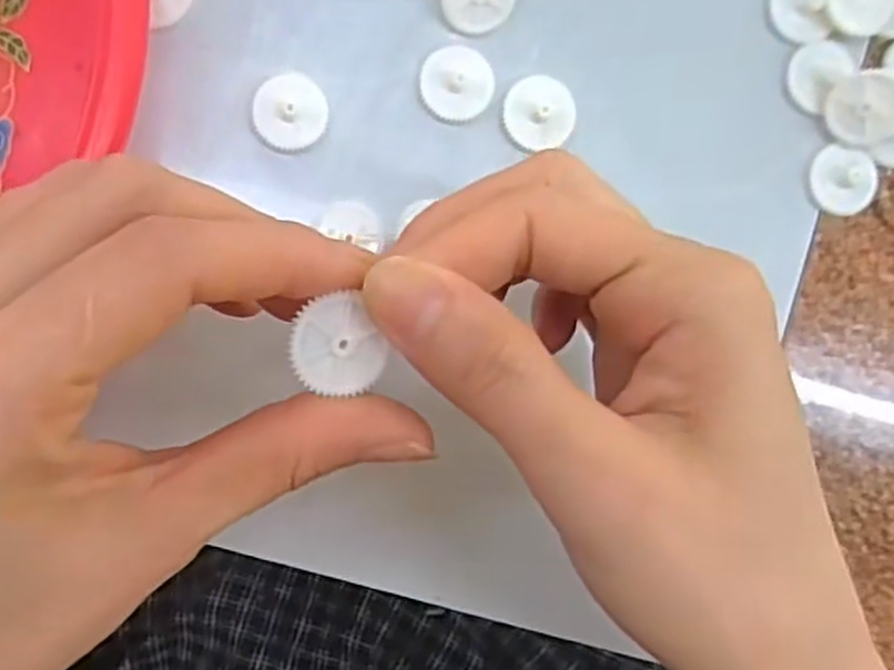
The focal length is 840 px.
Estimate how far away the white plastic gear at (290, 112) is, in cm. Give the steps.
Opposite edges: (290, 71), (290, 152)
True span ≈ 2.3 cm
Span in the image = 152 − 71 = 81 px
Depth = focal length × true span / span in the image = 840 × 2.3 / 81 = 23.9 cm
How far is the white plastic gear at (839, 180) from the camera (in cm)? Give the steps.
Opposite edges: (841, 145), (841, 216)
True span ≈ 2.2 cm
Span in the image = 216 − 145 = 71 px
Depth = focal length × true span / span in the image = 840 × 2.2 / 71 = 26.0 cm
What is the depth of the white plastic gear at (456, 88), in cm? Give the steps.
Opposite edges: (417, 83), (495, 83)
True span ≈ 2.3 cm
Span in the image = 495 − 417 = 78 px
Depth = focal length × true span / span in the image = 840 × 2.3 / 78 = 24.8 cm
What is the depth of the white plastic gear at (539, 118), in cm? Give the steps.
Opposite edges: (539, 74), (539, 151)
True span ≈ 2.2 cm
Span in the image = 151 − 74 = 77 px
Depth = focal length × true span / span in the image = 840 × 2.2 / 77 = 24.0 cm
